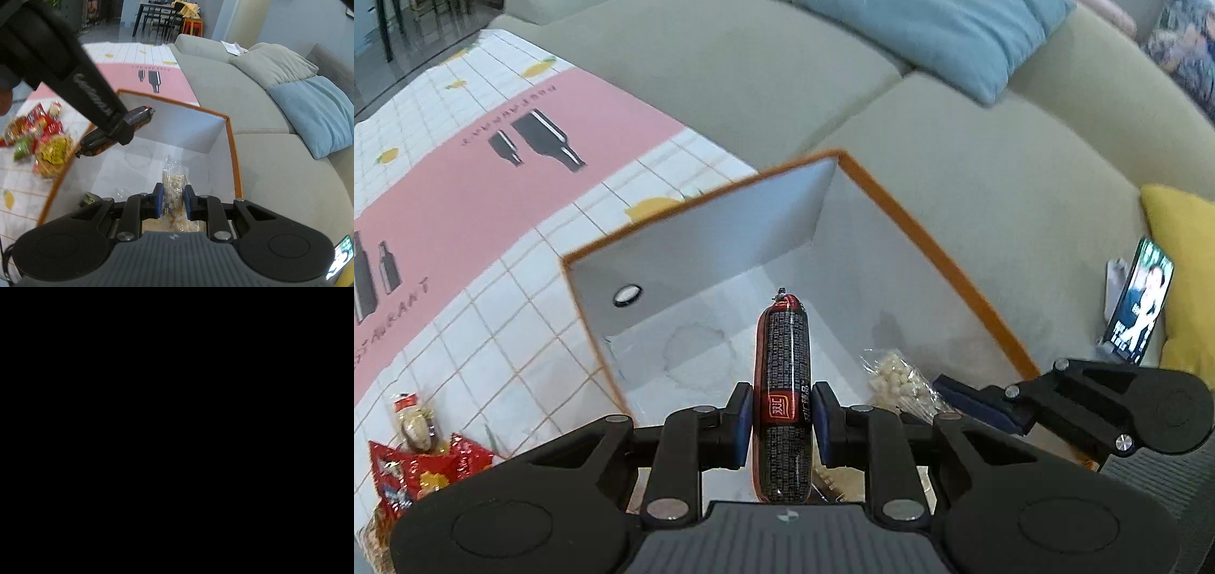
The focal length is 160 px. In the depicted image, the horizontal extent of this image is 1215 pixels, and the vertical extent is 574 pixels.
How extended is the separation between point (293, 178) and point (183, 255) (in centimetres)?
46.8

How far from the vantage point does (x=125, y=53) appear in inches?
28.95

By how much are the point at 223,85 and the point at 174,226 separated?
665mm

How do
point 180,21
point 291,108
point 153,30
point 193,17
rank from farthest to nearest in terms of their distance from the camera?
1. point 153,30
2. point 180,21
3. point 193,17
4. point 291,108

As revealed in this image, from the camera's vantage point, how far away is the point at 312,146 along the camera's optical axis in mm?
458

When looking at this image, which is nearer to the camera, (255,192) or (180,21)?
(255,192)

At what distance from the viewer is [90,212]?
7.4 cm

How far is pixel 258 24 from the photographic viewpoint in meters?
1.864

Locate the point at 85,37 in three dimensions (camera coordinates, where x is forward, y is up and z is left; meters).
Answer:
(2.387, 2.227, 1.771)

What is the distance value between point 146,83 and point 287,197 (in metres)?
0.554

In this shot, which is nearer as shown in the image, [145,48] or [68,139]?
[68,139]

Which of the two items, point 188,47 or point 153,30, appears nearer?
point 188,47

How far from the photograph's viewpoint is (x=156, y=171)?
0.318 meters

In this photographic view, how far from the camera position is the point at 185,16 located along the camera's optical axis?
217.3 centimetres

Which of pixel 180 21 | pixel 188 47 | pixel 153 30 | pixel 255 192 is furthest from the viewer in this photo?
pixel 153 30

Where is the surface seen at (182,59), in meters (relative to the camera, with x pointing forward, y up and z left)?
(0.805, 0.482, -0.044)

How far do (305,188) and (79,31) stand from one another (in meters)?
4.489

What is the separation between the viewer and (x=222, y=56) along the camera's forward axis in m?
1.005

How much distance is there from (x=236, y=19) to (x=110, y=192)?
9.240 ft

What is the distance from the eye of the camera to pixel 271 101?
676mm

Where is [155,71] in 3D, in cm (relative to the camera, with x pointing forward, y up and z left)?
(62.8, 32.1, 7.9)

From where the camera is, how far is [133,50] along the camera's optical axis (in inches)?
30.94

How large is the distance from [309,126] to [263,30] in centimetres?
142.5
